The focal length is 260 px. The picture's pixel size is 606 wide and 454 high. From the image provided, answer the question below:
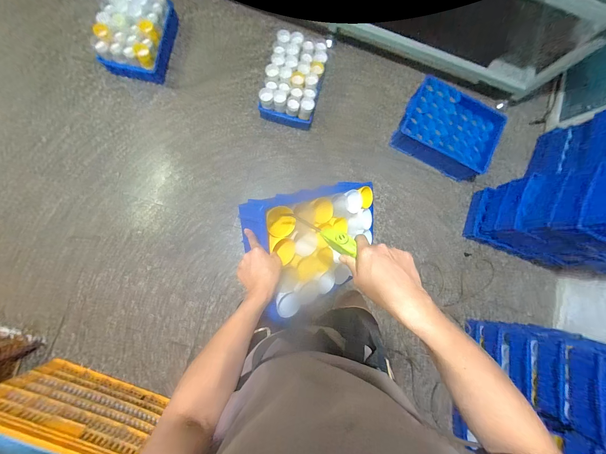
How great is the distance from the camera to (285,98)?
48.60 inches

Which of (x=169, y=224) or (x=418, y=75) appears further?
(x=418, y=75)

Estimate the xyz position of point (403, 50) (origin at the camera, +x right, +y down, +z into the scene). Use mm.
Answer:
(586, -1028, 1486)

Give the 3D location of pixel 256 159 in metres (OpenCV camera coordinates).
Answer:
(-0.243, -0.347, 1.323)

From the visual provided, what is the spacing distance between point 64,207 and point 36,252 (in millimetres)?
231

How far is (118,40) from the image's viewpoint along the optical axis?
4.171ft

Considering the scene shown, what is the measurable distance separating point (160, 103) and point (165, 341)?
121.0cm

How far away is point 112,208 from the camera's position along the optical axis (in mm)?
1220

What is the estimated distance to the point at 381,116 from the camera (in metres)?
1.412

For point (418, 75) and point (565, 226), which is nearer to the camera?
point (565, 226)

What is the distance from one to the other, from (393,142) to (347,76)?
0.472 metres

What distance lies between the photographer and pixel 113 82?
139.1cm

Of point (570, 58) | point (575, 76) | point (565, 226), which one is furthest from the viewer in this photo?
point (575, 76)

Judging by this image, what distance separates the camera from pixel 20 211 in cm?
118.8

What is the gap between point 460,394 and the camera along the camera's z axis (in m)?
0.290

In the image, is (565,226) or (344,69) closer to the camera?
(565,226)

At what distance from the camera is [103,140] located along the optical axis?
1302mm

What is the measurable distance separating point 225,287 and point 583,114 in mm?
1971

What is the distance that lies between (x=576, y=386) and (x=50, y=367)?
1.932 meters

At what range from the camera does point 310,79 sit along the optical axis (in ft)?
4.135

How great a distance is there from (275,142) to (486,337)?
1372 mm

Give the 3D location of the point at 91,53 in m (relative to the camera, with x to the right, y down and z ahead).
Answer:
(-1.214, -0.996, 1.467)

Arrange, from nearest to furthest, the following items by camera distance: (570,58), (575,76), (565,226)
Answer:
(565,226) → (570,58) → (575,76)
